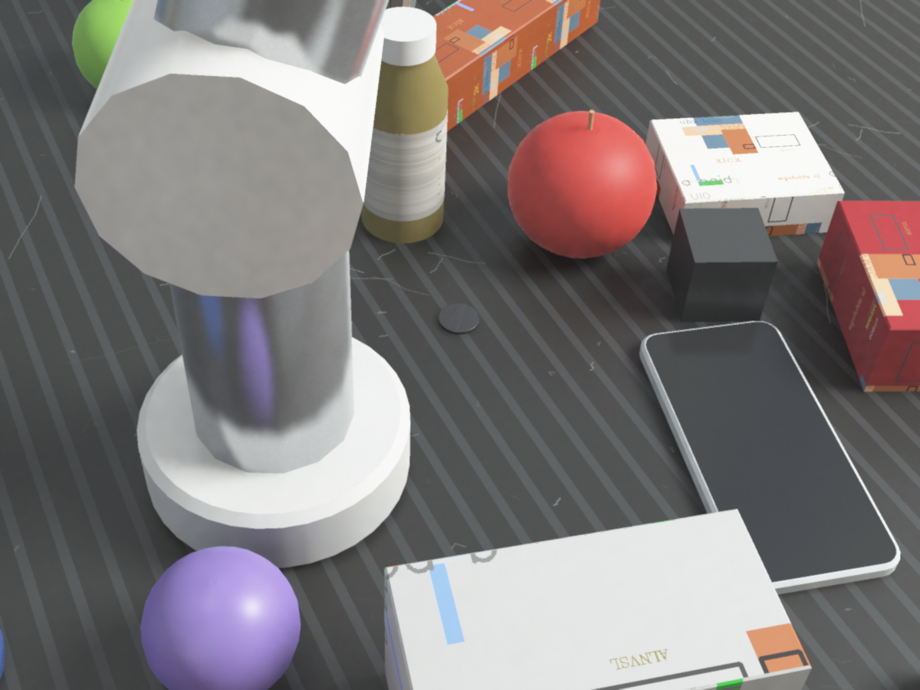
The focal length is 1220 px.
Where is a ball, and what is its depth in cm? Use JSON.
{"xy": [220, 622], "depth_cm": 41.6}
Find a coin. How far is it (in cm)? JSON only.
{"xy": [458, 319], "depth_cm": 59.6}
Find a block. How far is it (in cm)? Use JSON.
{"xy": [721, 264], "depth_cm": 57.7}
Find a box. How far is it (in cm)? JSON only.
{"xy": [744, 169], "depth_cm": 64.5}
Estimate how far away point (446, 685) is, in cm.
38.3
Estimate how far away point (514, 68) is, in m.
0.735
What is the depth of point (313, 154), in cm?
35.4
